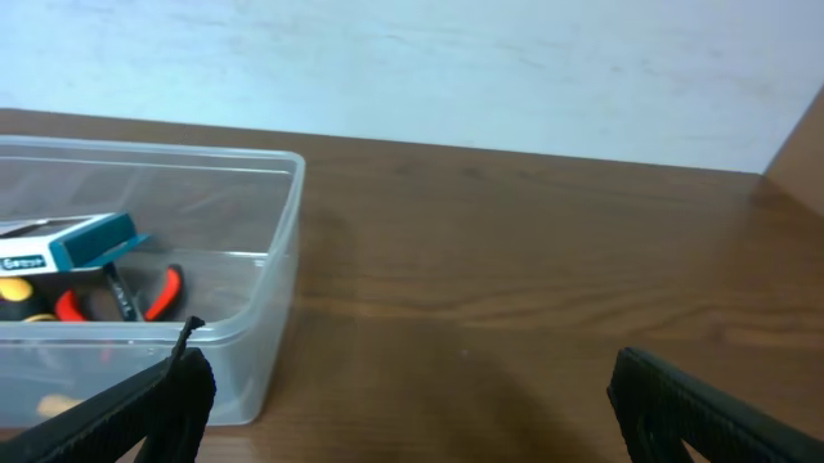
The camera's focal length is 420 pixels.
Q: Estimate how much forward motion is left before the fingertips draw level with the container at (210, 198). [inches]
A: 9.9
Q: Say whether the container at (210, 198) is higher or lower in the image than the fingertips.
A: higher
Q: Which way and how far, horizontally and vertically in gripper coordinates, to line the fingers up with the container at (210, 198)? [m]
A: left by 0.165 / down by 0.048
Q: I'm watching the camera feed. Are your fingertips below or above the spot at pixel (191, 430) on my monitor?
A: above
